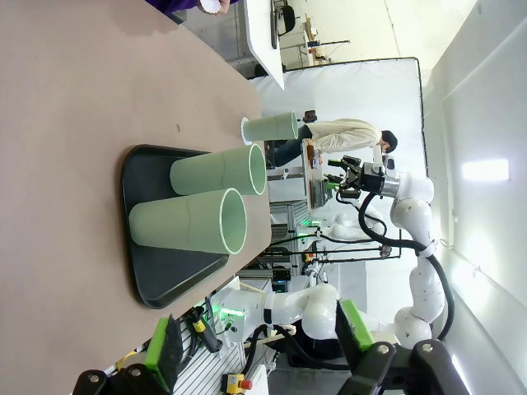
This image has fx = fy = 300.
The camera defines the axes x forward, y right, z down. What's the position of the cup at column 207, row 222 relative to it in cm? (35.3, -6.1, 2.2)
